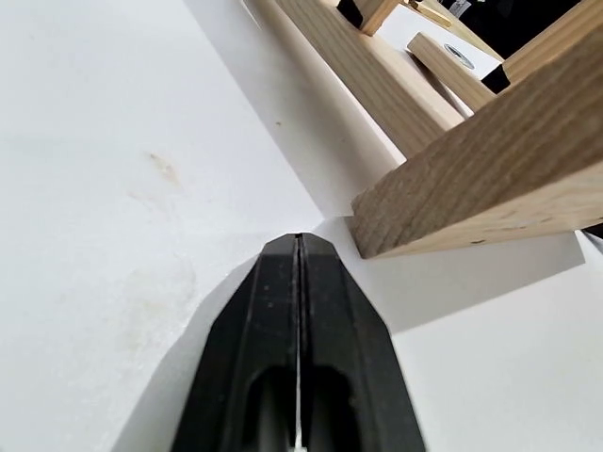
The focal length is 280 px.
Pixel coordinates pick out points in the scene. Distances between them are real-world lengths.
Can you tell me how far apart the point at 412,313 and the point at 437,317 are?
13 mm

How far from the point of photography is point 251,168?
0.115 m

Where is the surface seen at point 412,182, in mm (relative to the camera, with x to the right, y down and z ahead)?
(37, -17, 93)

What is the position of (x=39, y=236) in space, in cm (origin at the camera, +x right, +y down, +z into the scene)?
(-6.7, 0.1, 7.3)

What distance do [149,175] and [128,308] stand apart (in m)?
0.044

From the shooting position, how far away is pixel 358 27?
5.47 inches

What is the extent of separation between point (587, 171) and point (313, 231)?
0.254 ft

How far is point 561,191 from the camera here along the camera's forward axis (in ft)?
0.255

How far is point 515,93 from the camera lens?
70 millimetres

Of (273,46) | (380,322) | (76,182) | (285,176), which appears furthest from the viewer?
(273,46)

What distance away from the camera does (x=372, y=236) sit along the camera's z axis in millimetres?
107

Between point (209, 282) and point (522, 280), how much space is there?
165 millimetres

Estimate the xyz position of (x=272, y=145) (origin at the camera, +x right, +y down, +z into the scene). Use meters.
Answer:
(-0.012, -0.039, 0.127)

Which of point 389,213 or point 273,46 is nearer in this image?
point 389,213

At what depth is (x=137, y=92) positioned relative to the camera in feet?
0.359

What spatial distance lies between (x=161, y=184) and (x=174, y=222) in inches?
0.59

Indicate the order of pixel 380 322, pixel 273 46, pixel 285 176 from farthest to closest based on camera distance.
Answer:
pixel 273 46
pixel 285 176
pixel 380 322

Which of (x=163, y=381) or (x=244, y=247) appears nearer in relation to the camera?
(x=163, y=381)

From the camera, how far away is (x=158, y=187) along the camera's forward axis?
0.094 metres

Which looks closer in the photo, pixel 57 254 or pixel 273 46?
pixel 57 254

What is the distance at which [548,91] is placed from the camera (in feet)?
0.213

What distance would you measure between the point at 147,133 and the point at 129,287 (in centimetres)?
5.7

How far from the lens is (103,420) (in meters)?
0.063
